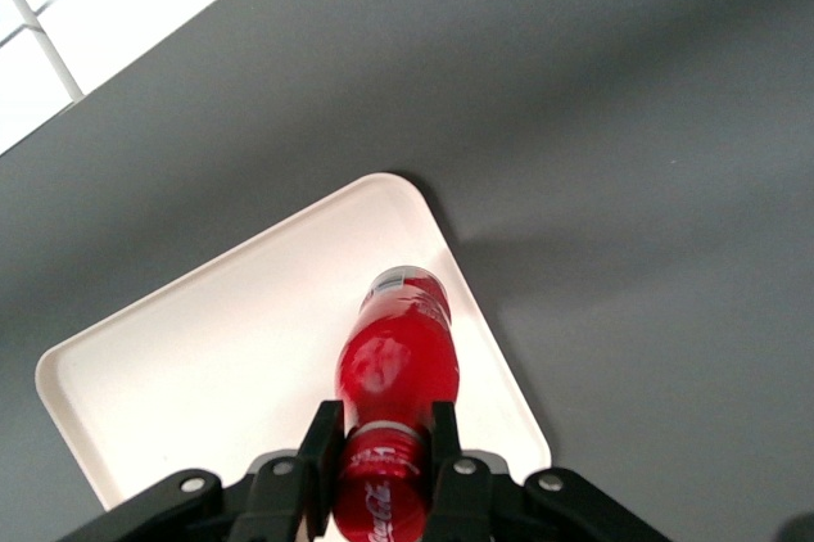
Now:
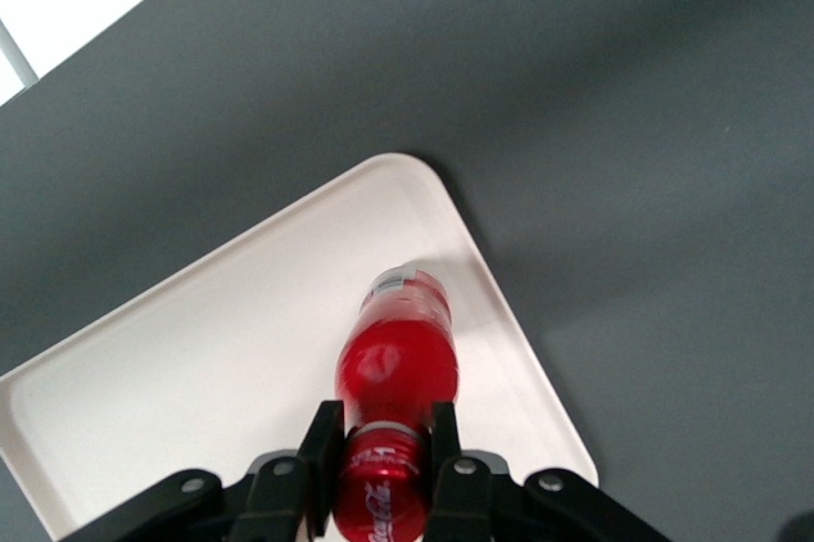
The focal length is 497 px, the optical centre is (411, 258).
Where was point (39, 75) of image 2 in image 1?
[83, 91]
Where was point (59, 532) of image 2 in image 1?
[98, 480]
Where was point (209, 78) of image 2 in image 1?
[228, 101]
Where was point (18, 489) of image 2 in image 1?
[64, 443]
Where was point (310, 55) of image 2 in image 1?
[314, 84]
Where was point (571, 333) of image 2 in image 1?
[533, 331]
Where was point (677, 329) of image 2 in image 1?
[624, 332]
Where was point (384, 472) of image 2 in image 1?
moved
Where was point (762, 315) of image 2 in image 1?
[698, 323]
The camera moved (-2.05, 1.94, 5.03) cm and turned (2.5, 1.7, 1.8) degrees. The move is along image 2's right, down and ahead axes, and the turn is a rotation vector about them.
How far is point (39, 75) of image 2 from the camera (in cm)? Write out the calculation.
In image 1: (83, 91)
Lens distortion: small
Corrected for the turn = (83, 91) rotated by (-2.5, -1.7, -1.8) degrees = (61, 122)
Parallax in y = 122 - 75 = 47 px
Pixels from centre = 122 - 258 = -136 px
Depth = (focal length * move down - pixels from centre * move ahead) / parallax = (497 * 1.94 - (-136) * 5.03) / 47 = (964.18 - (-684.08)) / 47 = 1648.26 / 47 = 35.1 cm
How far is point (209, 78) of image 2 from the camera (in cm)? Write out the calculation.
In image 1: (228, 101)
Lens distortion: small
Corrected for the turn = (228, 101) rotated by (-2.5, -1.7, -1.8) degrees = (209, 129)
Parallax in y = 129 - 78 = 51 px
Pixels from centre = 129 - 258 = -129 px
Depth = (focal length * move down - pixels from centre * move ahead) / parallax = (497 * 1.94 - (-129) * 5.03) / 51 = (964.18 - (-648.87)) / 51 = 1613.05 / 51 = 31.6 cm
